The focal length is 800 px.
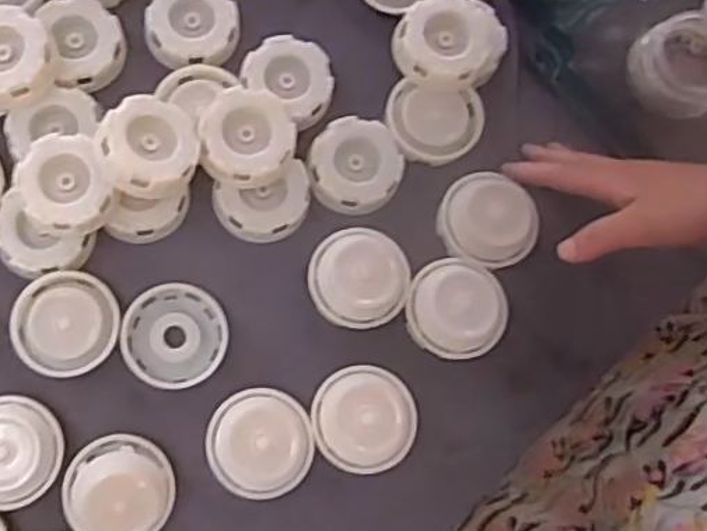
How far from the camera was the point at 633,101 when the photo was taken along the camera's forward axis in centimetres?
57.8

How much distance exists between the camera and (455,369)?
536 mm

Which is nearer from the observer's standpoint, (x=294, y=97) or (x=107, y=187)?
(x=107, y=187)

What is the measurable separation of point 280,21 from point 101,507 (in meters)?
0.364

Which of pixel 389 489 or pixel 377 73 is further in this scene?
pixel 377 73

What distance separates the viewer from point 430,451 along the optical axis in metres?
0.535

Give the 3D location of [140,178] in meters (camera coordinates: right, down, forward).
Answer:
(-0.135, -0.055, 0.486)

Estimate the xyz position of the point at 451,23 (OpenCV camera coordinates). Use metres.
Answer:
(0.064, -0.167, 0.559)

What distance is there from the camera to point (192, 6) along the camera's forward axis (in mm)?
560

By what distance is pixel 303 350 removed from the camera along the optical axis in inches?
20.84

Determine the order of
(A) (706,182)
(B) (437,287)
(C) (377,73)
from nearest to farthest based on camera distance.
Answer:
(A) (706,182) → (B) (437,287) → (C) (377,73)

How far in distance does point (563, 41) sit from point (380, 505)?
0.346 meters

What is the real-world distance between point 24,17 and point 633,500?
21.04 inches

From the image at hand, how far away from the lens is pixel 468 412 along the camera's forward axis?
21.26 inches

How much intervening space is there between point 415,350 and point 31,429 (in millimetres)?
250

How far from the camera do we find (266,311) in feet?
1.770

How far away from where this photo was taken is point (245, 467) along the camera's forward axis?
0.485 meters

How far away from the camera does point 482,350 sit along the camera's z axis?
533 millimetres

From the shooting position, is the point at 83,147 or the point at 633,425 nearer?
the point at 83,147

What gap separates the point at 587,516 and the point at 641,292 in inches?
8.01

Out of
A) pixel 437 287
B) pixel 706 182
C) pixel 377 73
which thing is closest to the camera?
pixel 706 182

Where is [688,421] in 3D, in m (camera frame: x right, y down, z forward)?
(0.232, 0.110, 0.594)

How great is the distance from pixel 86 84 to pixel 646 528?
19.35 inches
